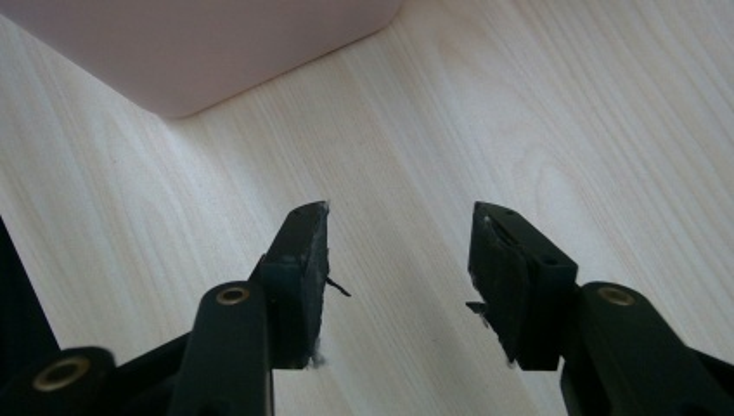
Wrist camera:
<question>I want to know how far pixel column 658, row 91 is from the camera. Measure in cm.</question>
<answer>20.9 cm</answer>
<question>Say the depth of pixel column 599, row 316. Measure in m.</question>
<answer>0.063 m</answer>
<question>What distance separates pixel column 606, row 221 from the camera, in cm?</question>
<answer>19.8 cm</answer>
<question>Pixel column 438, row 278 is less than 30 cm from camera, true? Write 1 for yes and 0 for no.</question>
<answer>1</answer>
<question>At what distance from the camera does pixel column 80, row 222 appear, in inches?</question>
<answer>7.3 in</answer>
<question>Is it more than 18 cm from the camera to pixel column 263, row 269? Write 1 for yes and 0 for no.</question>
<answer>0</answer>
